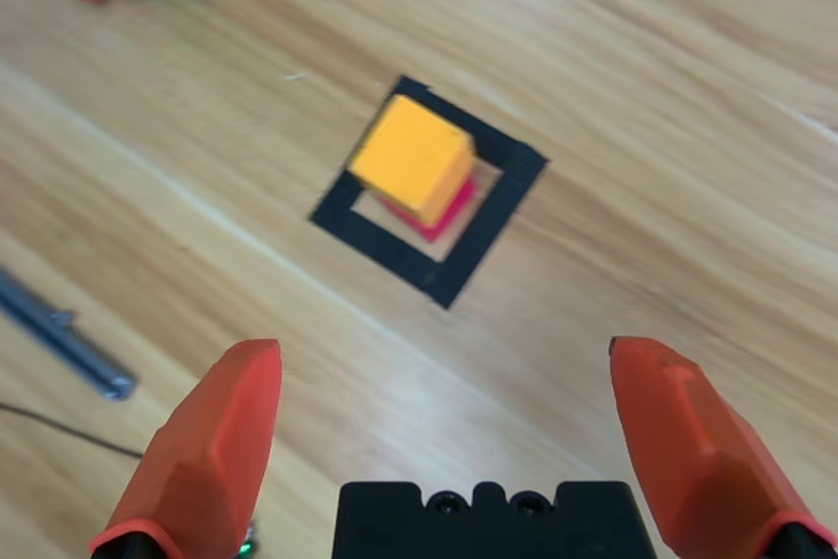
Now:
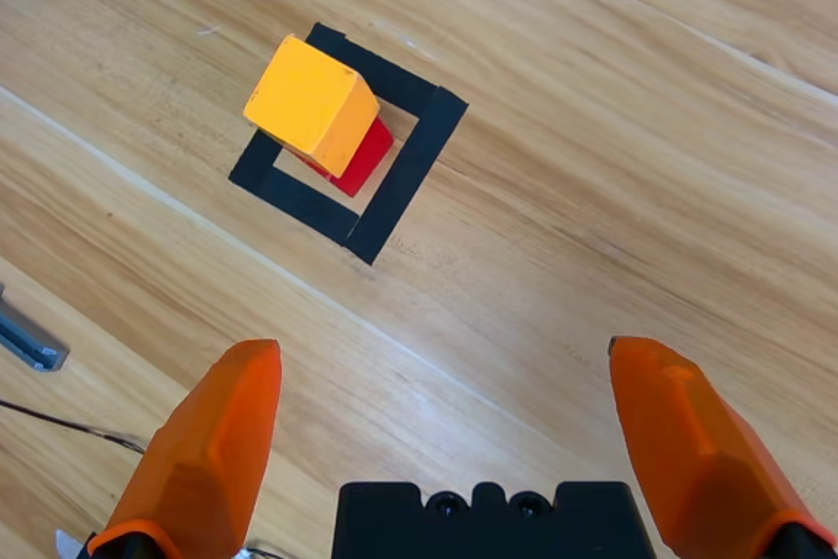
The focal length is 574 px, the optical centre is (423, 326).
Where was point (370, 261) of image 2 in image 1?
[446, 307]
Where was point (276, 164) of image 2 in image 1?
[355, 208]
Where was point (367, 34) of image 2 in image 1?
[449, 87]
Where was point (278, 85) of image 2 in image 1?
[386, 141]
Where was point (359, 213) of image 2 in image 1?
[436, 259]
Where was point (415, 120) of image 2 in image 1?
[497, 173]
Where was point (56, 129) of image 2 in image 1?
[136, 163]
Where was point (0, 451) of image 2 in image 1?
[63, 477]
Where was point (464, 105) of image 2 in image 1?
[545, 161]
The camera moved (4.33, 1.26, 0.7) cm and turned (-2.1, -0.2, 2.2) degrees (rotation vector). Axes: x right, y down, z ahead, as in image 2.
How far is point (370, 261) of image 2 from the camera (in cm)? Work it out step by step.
Same point in image 1: (446, 307)
Lens distortion: small
With the camera's turn undone = (446, 307) rotated by (2.1, 0.2, -2.2) degrees = (447, 285)
Parallax in x = 447 - 370 = 77 px
Pixels from centre = 447 - 423 = 24 px
Depth = (focal length × move right - pixels from centre × move ahead) / parallax = (574 × 4.33 - 24 × 0.7) / 77 = (2485.42 - 16.8) / 77 = 2468.62 / 77 = 32.1 cm
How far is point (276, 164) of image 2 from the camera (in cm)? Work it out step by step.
Same point in image 1: (355, 208)
Lens distortion: small
With the camera's turn undone = (355, 208) rotated by (2.1, 0.2, -2.2) degrees = (352, 189)
Parallax in x = 352 - 276 = 76 px
Pixels from centre = 352 - 423 = -71 px
Depth = (focal length × move right - pixels from centre × move ahead) / parallax = (574 × 4.33 - (-71) × 0.7) / 76 = (2485.42 - (-49.7)) / 76 = 2535.12 / 76 = 33.4 cm
